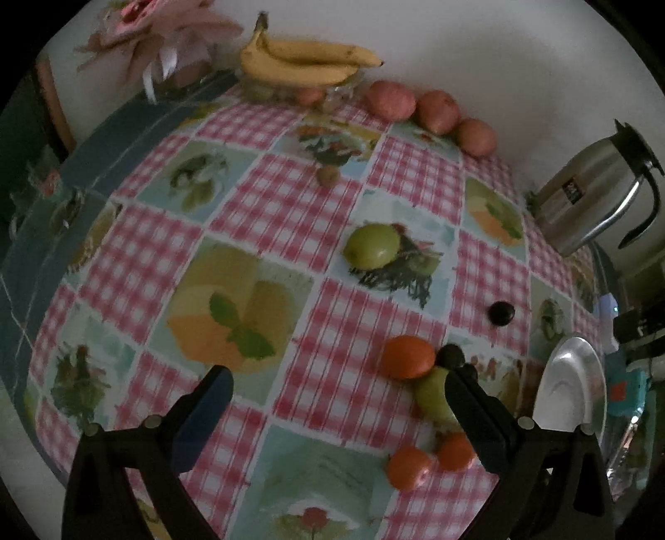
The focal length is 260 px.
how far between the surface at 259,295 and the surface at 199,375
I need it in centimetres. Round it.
8 cm

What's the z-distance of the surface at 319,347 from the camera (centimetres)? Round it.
20 cm

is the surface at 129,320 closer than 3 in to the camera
no

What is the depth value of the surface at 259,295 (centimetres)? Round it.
21 cm

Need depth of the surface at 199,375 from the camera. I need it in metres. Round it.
0.17 m

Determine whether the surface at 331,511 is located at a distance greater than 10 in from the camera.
no

